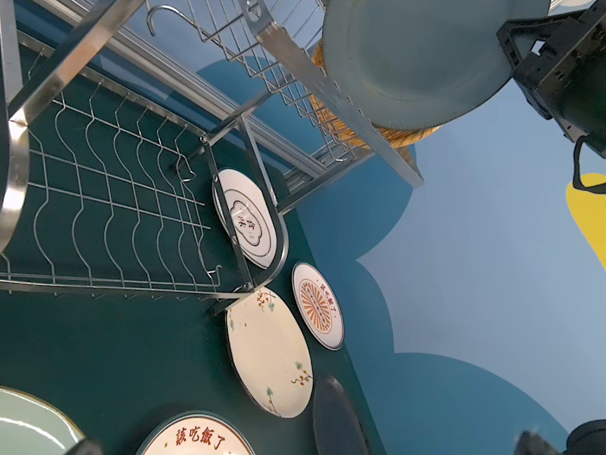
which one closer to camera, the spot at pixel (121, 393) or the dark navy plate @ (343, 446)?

The spot at pixel (121, 393)

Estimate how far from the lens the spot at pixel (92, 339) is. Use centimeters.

About 39 cm

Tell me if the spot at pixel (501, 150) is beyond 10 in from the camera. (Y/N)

Y

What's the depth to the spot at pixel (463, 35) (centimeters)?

About 36 cm

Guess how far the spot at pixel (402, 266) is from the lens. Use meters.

About 0.87 m

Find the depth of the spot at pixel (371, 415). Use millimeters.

About 858 mm

